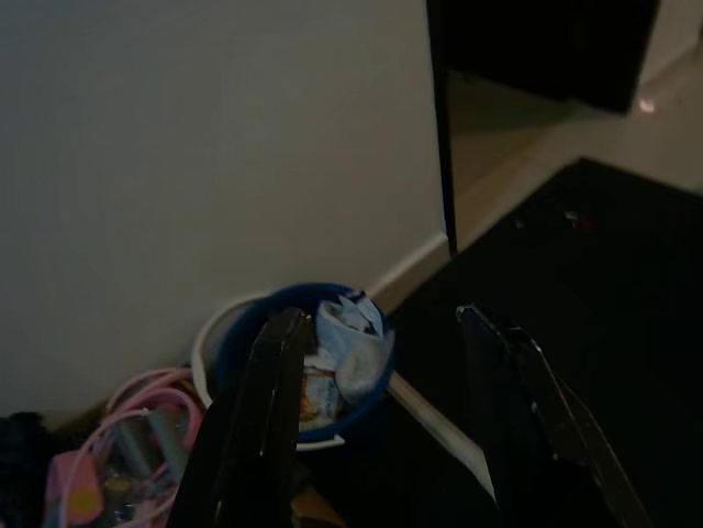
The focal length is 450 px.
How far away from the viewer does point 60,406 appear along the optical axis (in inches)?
29.76

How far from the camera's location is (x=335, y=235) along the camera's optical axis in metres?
0.921

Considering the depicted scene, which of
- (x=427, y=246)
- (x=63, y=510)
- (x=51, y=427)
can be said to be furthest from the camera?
(x=427, y=246)

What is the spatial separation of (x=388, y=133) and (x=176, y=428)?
634mm

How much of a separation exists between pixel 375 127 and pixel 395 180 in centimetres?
14.1

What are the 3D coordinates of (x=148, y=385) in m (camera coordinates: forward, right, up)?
(0.729, -0.336, -0.196)

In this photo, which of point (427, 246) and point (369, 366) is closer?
point (369, 366)

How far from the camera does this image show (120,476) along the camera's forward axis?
65.2 centimetres

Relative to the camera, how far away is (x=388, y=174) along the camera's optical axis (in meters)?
0.924

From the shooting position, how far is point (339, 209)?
89.1 centimetres

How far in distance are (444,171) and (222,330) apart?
0.585 meters

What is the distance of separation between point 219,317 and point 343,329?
23.4 cm

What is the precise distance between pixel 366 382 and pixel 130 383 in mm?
410

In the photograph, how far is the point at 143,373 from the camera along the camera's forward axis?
787 millimetres

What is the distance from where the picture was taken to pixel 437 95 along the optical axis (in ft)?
2.931

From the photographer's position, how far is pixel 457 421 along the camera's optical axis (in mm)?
917

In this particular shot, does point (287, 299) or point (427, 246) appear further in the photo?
point (427, 246)

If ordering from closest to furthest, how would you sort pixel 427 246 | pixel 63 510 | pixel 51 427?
pixel 63 510
pixel 51 427
pixel 427 246

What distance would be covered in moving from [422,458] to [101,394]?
0.604m

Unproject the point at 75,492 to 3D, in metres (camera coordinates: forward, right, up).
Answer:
(0.608, -0.379, -0.307)

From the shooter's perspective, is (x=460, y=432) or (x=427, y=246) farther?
(x=427, y=246)

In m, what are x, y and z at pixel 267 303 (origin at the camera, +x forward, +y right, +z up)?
(0.823, -0.161, -0.070)

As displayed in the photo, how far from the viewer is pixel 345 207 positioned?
35.27 inches
